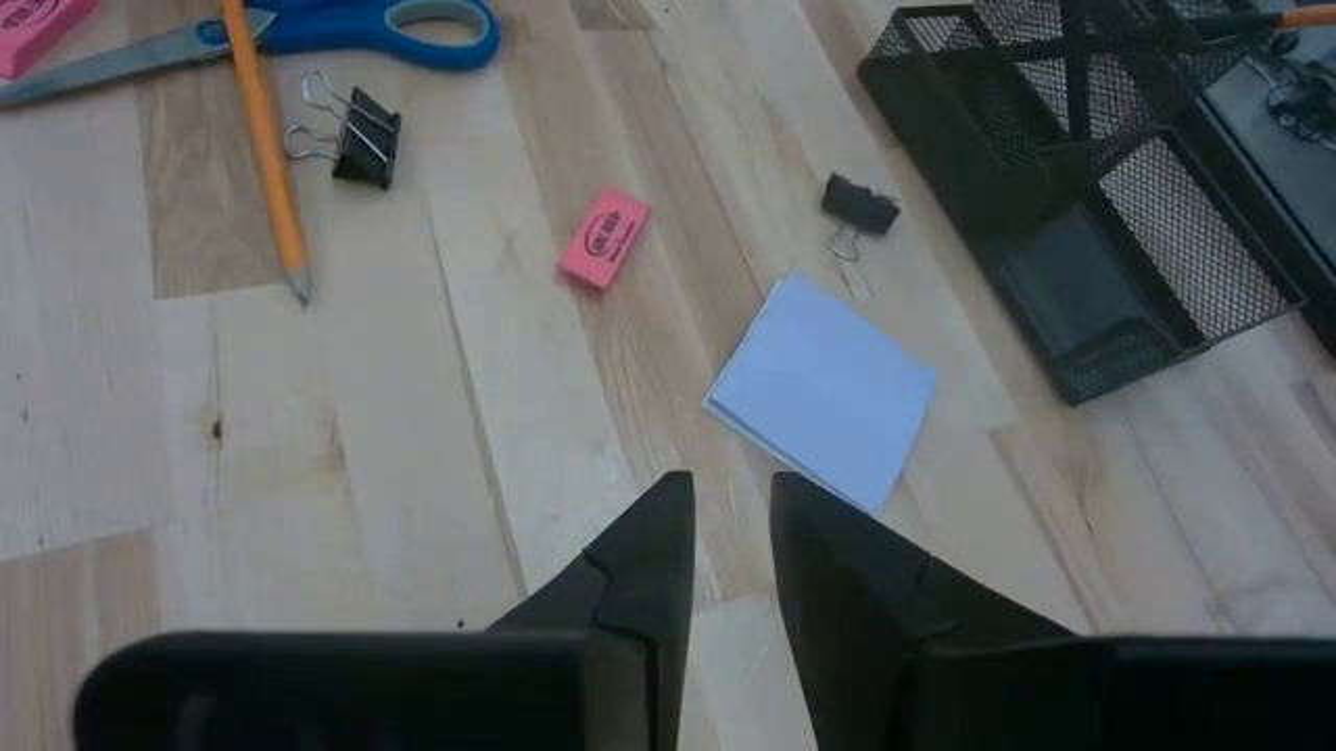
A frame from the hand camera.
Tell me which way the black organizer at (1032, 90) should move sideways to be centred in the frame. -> left
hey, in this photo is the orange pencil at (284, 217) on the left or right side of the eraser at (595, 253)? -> left
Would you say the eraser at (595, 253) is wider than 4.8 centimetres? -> no
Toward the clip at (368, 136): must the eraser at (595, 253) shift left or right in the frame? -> left
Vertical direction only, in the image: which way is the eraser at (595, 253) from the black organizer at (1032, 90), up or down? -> down
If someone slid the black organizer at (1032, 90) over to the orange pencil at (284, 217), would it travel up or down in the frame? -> down
